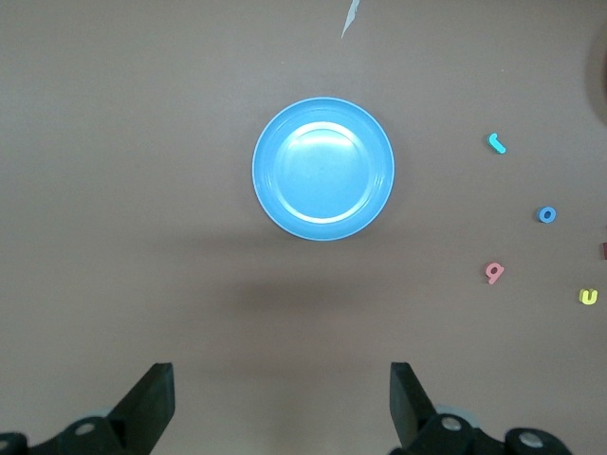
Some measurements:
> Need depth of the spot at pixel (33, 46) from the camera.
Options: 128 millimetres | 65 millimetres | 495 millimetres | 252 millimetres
495 millimetres
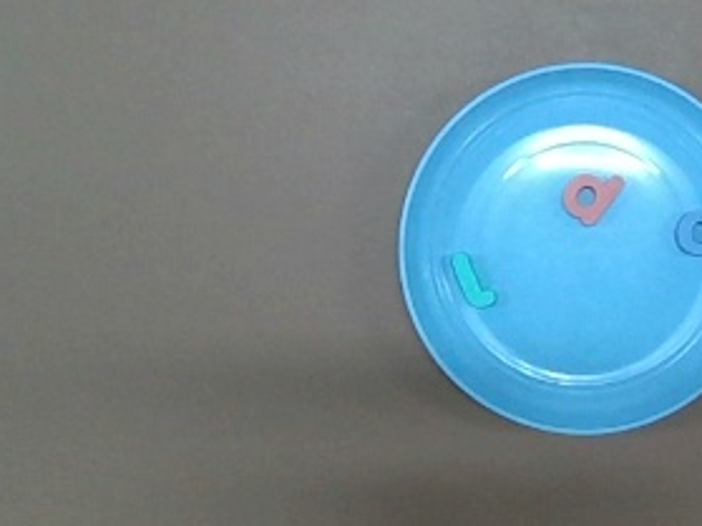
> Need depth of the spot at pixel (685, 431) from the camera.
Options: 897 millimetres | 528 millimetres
528 millimetres
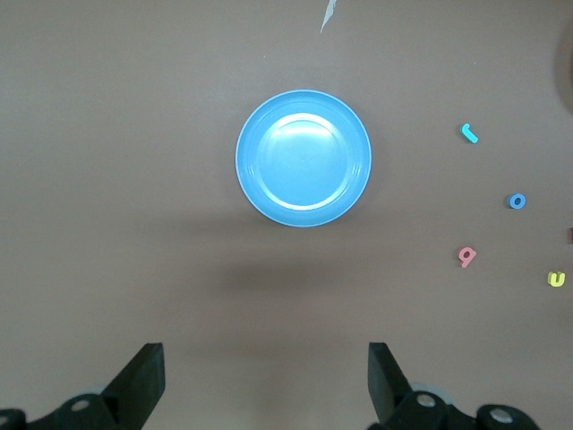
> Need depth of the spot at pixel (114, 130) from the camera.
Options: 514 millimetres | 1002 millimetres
514 millimetres
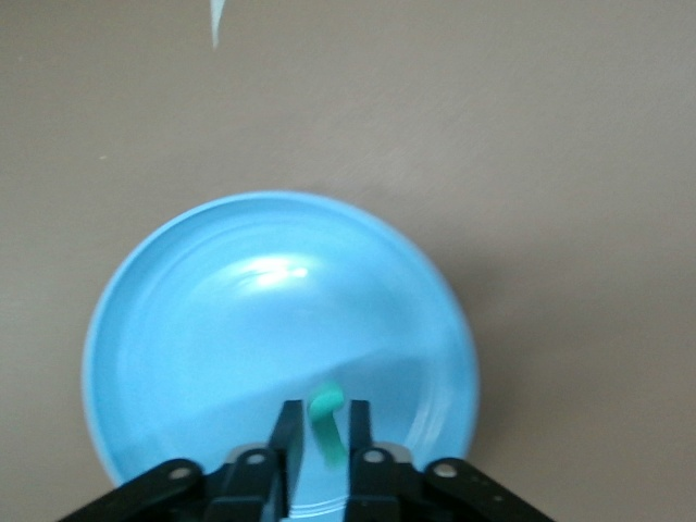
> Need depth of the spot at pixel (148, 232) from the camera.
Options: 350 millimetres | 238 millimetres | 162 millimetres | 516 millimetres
238 millimetres
